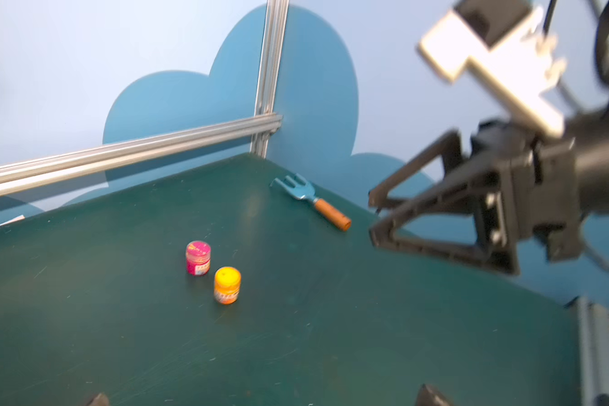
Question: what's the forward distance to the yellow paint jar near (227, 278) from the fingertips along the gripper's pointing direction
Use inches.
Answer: 9.7 in

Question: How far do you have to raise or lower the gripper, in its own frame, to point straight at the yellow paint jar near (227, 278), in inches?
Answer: 5.6 in down

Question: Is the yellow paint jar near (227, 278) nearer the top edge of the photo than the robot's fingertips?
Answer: Yes

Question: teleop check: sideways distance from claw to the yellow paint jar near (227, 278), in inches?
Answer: 1.6 in to the left

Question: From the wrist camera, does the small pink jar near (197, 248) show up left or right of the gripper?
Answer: Left

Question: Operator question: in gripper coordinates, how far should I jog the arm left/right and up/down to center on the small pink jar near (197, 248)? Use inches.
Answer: 3.3 in to the left and 5.1 in down

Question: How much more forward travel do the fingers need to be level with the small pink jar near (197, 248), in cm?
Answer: 29.2 cm

